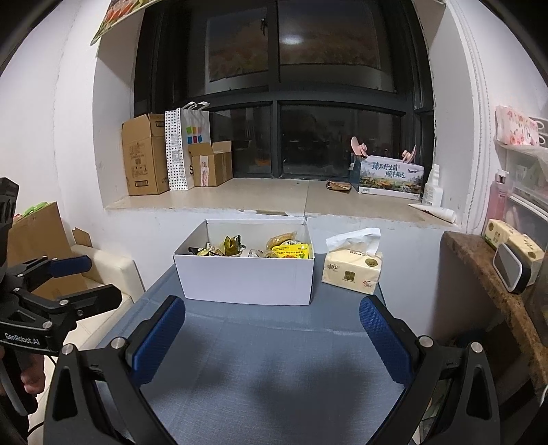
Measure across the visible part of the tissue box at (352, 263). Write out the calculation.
True size ≈ 9.2 cm
Edge pixels: (349, 289), (355, 250)
Size in pixels = √((355 - 349)² + (289 - 250)²) = 39 px
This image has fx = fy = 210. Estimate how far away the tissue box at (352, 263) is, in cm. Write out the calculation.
Depth = focal length × true size / size in pixels = 210 × 9.2 / 39 = 49.5 cm
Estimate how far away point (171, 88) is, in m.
1.007
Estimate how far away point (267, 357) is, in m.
0.320
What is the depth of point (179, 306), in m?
0.102
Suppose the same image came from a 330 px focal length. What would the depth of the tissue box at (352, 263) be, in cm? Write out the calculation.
Depth = focal length × true size / size in pixels = 330 × 9.2 / 39 = 77.8 cm
